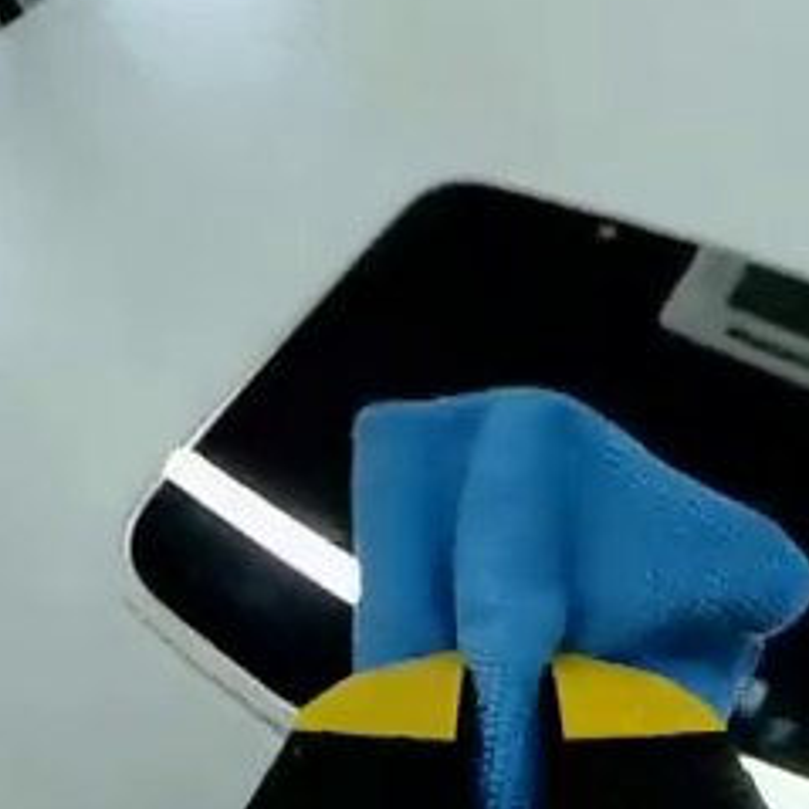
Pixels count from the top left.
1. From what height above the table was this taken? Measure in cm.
14.3
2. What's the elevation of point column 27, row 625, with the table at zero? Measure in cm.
0.0
